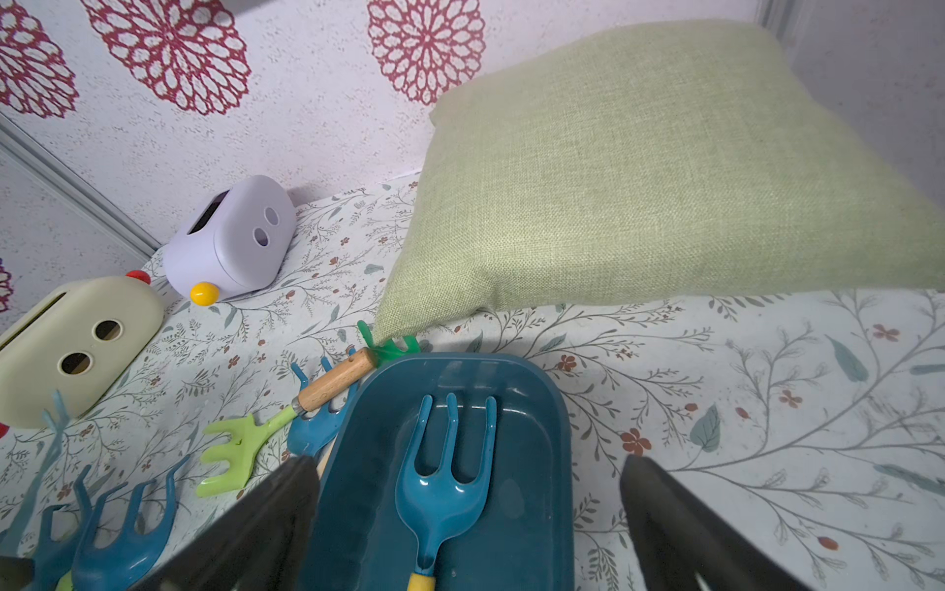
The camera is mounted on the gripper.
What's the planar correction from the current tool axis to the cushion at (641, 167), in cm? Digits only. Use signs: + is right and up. (12.5, 5.5)
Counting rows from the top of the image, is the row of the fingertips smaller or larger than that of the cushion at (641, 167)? larger
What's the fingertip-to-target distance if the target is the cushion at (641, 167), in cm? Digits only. 23.7
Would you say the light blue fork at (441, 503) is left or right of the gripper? left
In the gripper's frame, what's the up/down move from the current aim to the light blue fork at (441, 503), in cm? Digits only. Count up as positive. -14.7
